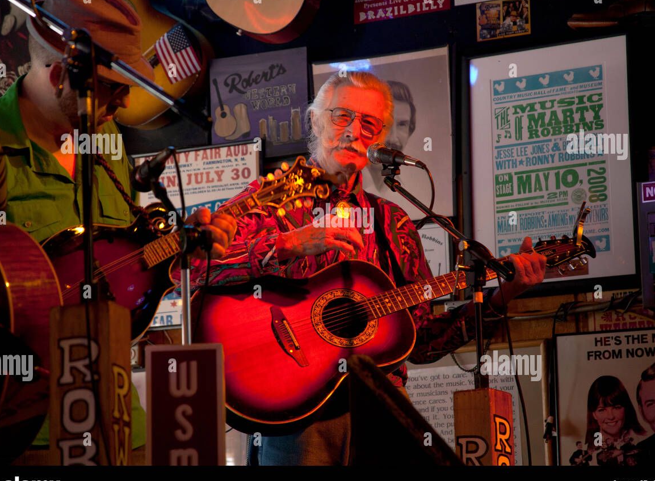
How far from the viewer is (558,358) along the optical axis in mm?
3800

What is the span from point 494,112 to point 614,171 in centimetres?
69

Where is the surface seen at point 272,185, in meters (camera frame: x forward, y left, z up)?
(2.92, 0.20, 0.20)

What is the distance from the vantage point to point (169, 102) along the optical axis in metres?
2.43

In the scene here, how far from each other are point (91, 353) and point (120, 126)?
134 inches

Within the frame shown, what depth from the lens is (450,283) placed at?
300 cm

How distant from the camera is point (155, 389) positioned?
169 centimetres

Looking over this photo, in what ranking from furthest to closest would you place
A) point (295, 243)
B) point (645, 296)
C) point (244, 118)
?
point (244, 118)
point (645, 296)
point (295, 243)

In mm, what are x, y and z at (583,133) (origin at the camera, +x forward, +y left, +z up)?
(3928, -1271, 531)

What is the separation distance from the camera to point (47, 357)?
229 cm

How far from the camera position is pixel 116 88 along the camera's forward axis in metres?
2.90

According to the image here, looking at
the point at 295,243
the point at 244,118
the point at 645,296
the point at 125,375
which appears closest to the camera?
the point at 125,375

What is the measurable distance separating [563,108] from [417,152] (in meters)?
0.77

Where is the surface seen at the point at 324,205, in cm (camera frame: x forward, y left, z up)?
(303, 1, 13)

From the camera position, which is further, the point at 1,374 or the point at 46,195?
the point at 46,195

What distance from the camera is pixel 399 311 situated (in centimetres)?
291

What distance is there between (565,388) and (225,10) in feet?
9.05

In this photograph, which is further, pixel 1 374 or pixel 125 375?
pixel 1 374

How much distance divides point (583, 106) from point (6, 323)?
2.90 m

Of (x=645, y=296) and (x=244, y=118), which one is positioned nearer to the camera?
(x=645, y=296)

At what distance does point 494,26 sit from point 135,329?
251 cm

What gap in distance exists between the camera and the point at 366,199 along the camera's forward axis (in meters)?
3.10

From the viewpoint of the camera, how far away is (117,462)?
5.31 feet
